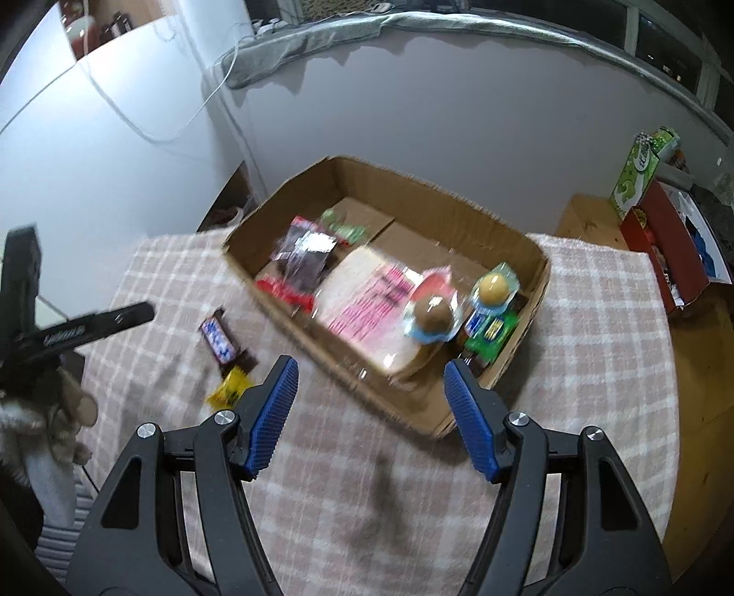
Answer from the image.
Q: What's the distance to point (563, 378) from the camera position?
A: 19.3 cm.
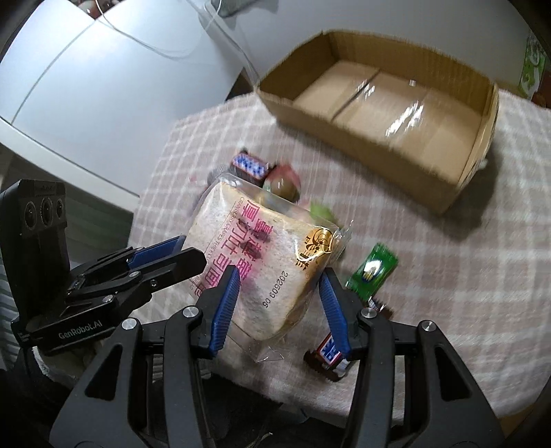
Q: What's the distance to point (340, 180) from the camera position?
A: 21.7 cm.
